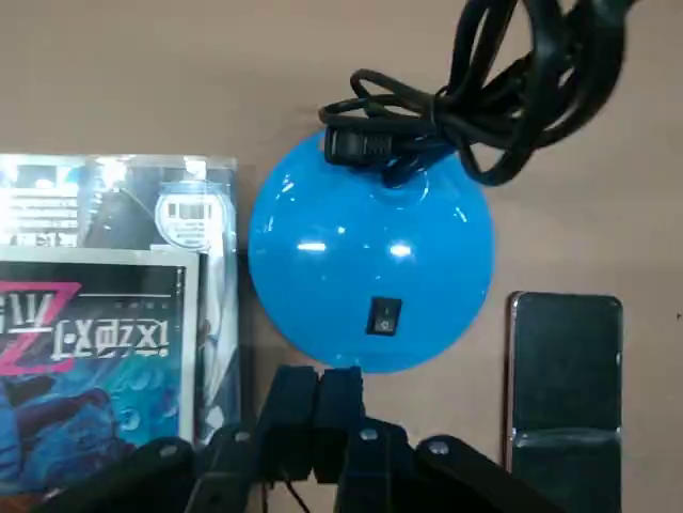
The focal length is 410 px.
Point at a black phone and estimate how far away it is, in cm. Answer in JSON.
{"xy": [566, 374], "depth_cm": 24.7}
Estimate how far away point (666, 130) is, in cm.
27.0
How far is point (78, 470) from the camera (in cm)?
18.9
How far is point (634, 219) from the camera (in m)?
0.264
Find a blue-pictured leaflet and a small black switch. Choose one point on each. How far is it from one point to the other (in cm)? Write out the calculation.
Blue-pictured leaflet: at (96, 320), depth ≈ 19.2 cm
Small black switch: at (385, 315), depth ≈ 19.9 cm
Gap across the image ≈ 13.6 cm
Depth gap = 19.9 - 19.2 = 0.7 cm
Straight-line distance = sqrt(gap across the image^2 + depth gap^2) = sqrt(13.6^2 + 0.7^2) = 13.6 cm
